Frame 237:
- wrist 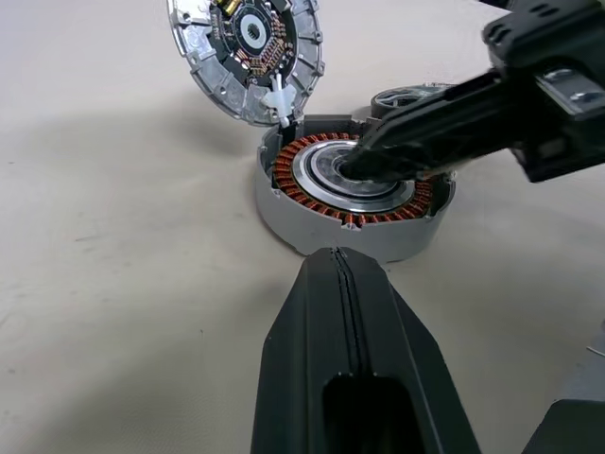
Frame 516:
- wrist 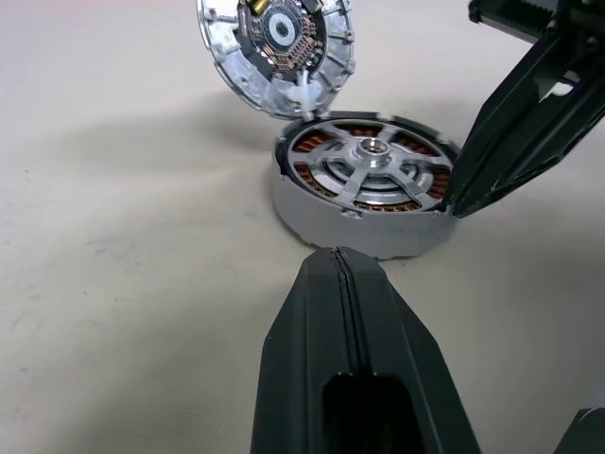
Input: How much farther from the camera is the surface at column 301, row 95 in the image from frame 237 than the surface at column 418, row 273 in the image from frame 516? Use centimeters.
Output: 4.5
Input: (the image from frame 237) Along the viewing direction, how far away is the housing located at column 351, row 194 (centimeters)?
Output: 16.3
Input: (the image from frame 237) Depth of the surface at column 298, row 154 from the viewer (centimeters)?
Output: 18.3
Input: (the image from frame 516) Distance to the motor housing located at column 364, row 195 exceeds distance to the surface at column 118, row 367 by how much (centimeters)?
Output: 4.0
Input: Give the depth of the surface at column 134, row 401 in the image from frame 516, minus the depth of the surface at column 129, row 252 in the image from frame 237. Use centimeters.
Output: -4.5
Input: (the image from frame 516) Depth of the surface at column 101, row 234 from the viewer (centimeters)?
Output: 16.4
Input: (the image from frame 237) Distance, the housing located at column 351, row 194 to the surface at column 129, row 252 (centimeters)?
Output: 9.8
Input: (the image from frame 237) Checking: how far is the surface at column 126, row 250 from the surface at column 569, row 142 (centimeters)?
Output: 17.5
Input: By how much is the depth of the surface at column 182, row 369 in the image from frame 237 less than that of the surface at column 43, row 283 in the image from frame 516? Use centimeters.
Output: 2.1
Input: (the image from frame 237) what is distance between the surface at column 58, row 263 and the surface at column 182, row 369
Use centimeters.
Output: 7.1
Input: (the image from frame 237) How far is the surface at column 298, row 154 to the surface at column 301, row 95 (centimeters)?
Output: 4.1
